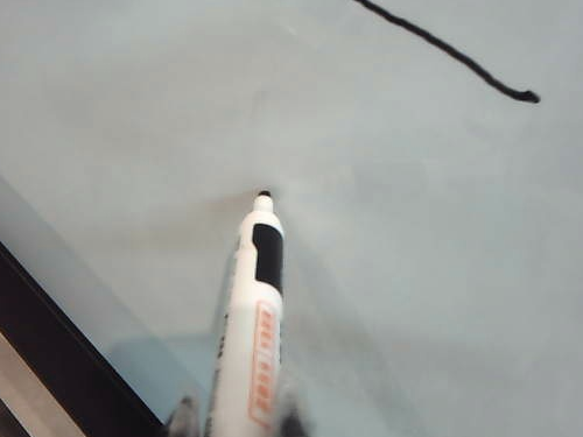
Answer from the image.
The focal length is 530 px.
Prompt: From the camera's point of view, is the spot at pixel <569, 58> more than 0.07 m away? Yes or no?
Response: yes

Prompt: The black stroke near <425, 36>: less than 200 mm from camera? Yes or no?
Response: yes

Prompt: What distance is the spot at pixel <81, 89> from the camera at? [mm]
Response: 244 mm

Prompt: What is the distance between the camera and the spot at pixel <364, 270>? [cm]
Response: 17.7 cm

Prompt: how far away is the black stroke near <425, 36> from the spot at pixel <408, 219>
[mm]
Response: 53 mm

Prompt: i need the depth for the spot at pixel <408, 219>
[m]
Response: 0.158 m

